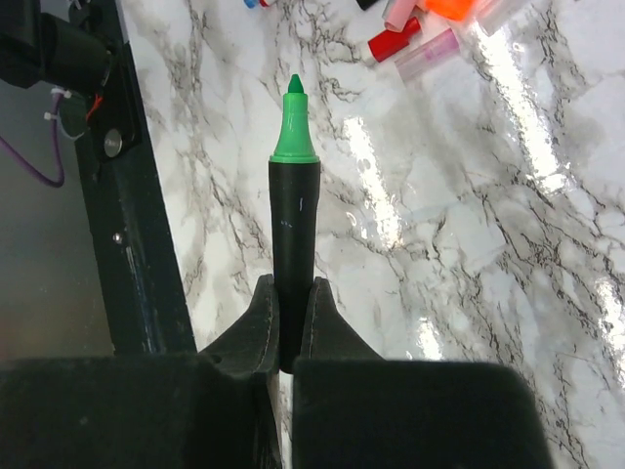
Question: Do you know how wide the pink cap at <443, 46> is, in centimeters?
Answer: approximately 1.5 cm

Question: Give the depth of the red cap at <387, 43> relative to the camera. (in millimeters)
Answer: approximately 249 mm

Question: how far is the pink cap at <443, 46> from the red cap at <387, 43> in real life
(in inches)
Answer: approximately 1.4 in

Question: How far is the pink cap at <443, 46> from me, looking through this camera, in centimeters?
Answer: approximately 23.4 cm

